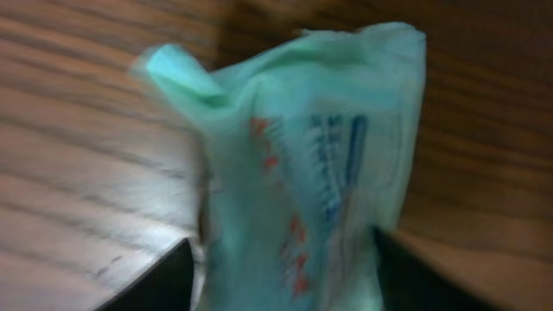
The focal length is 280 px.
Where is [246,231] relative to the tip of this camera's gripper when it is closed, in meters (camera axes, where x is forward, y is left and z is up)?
(0.007, 0.010, 0.007)

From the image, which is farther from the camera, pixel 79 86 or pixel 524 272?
pixel 524 272

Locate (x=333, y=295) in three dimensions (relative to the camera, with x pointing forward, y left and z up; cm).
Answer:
(10.3, -2.2, -5.2)

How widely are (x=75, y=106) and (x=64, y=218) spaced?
4.1 cm

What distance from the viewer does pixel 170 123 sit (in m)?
0.094

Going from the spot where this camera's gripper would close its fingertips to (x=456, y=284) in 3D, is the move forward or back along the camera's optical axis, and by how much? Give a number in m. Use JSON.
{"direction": "back", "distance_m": 0.034}

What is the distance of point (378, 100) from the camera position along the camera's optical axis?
9.4 cm

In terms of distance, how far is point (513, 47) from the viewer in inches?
3.80

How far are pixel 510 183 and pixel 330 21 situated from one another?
0.094m

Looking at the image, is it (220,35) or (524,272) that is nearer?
(220,35)

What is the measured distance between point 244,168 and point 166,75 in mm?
40

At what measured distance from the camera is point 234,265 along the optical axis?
0.103 metres

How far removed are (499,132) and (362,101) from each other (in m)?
0.057

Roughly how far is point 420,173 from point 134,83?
0.347 ft

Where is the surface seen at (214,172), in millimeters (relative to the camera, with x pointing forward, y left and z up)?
(99, 21, -6)

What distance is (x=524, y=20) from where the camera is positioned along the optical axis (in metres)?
0.095

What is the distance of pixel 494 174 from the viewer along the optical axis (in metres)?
0.107

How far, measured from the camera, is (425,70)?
9.6 cm

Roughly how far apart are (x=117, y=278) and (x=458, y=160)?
0.137 m

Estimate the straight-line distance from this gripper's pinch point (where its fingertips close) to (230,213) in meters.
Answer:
0.021

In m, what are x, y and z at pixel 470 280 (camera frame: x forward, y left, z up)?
(0.118, -0.084, -0.054)

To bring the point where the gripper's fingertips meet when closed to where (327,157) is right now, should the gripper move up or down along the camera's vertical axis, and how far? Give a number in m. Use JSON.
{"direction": "up", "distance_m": 0.034}

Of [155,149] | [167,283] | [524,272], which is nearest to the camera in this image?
[167,283]

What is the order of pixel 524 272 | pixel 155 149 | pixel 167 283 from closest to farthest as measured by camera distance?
pixel 167 283, pixel 155 149, pixel 524 272

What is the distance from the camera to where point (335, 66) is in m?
0.091

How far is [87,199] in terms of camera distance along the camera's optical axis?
0.323ft
